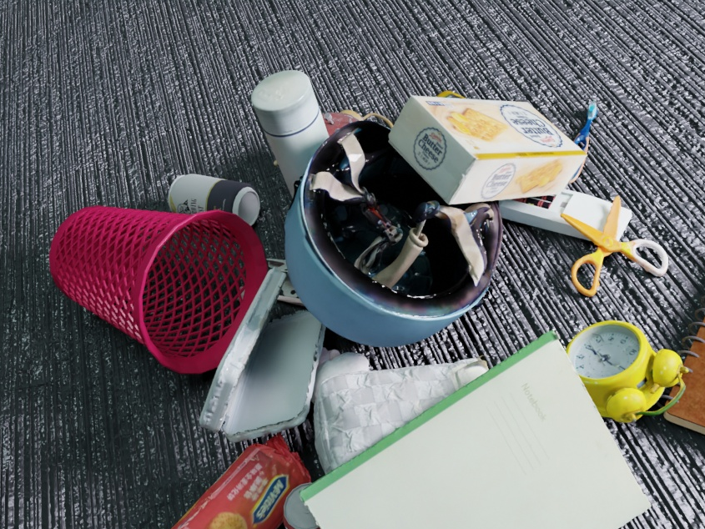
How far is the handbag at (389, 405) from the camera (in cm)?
69.8
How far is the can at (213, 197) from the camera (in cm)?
102.5
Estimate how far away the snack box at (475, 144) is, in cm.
81.1
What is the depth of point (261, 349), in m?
0.75
